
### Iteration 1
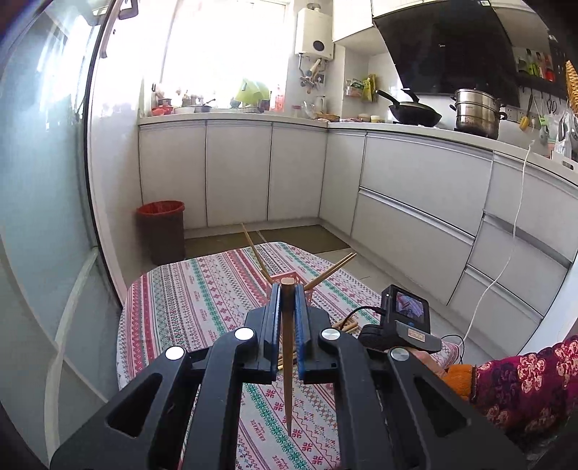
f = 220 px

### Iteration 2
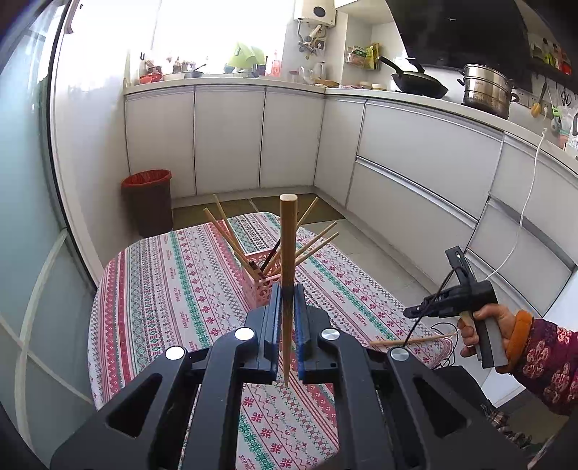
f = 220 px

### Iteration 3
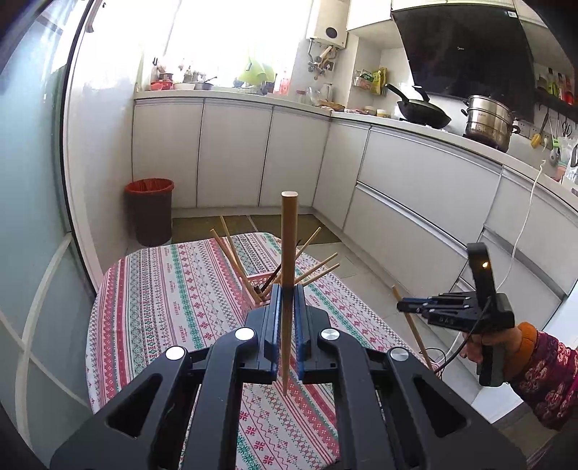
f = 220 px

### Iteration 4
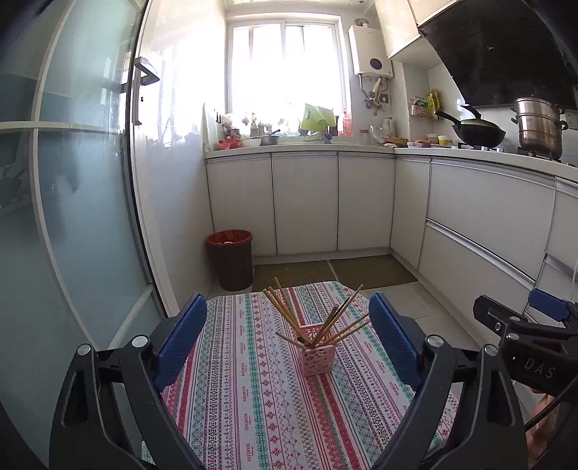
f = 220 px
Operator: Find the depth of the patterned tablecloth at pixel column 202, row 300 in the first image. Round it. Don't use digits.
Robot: Twenty inches
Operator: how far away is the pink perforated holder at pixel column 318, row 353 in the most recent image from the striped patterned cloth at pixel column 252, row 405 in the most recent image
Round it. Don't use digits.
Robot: Seven inches
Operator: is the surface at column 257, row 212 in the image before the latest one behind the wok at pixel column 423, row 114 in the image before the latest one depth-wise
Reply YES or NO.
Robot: YES
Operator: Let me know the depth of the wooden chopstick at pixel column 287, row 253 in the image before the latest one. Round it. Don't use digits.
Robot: Four inches
